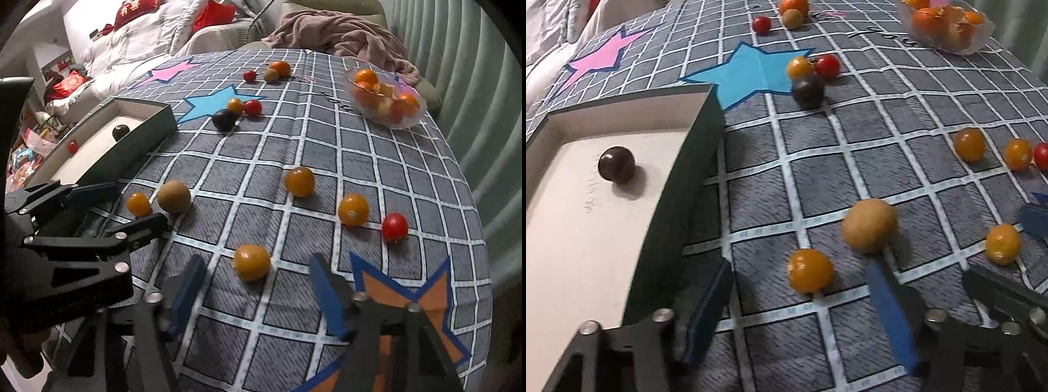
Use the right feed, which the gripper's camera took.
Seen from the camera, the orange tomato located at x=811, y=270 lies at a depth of 4 inches.
